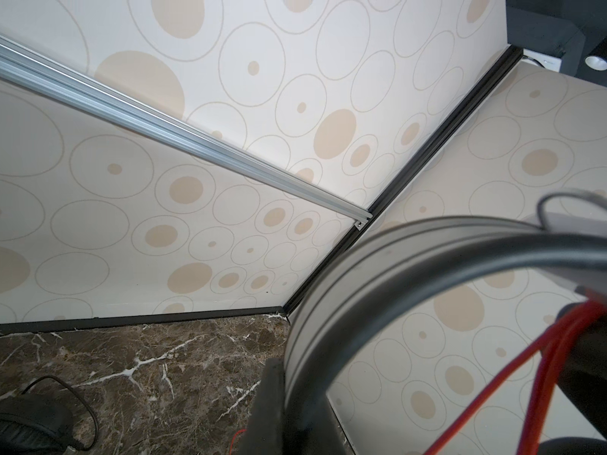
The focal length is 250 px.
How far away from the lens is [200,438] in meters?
0.472

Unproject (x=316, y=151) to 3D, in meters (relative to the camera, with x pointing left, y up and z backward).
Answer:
(-0.026, 0.152, -0.545)

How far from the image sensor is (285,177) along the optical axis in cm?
50.3

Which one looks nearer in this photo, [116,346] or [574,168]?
[116,346]

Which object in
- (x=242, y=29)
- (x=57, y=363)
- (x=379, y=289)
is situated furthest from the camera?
(x=57, y=363)

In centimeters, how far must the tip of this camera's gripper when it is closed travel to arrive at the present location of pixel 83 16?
37.5

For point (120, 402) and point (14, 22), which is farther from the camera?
point (120, 402)

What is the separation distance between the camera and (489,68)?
0.666 meters

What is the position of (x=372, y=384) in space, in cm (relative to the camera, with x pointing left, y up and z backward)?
(-19.5, -42.1, -74.4)

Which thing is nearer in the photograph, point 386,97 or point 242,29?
point 242,29

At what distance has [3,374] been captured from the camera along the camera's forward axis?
0.361 metres

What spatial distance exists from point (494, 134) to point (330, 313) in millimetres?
793

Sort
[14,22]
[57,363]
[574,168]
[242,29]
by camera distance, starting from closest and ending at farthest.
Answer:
[14,22]
[242,29]
[57,363]
[574,168]

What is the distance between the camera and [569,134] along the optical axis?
0.578 meters

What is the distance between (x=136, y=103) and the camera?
306mm

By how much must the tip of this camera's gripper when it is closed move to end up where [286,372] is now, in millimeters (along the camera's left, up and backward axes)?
(-1, 11, 19)

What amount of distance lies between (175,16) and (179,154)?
6.80 inches

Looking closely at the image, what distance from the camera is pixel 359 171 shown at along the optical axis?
67.0 cm

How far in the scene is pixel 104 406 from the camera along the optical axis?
413 millimetres

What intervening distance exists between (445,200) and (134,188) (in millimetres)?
724

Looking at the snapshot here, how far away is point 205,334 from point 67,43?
1.897ft

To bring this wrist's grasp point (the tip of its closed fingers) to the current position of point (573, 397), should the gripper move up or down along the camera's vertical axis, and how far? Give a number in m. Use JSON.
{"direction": "down", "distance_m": 0.023}

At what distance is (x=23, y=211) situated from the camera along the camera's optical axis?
33.6 centimetres

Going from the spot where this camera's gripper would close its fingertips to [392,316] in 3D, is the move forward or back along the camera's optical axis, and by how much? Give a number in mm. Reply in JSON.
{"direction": "back", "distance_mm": 34}

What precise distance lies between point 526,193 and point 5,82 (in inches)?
35.26

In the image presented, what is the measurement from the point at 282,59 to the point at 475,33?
45.6 centimetres

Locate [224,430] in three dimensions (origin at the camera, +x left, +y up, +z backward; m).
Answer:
(0.163, -0.387, -0.508)
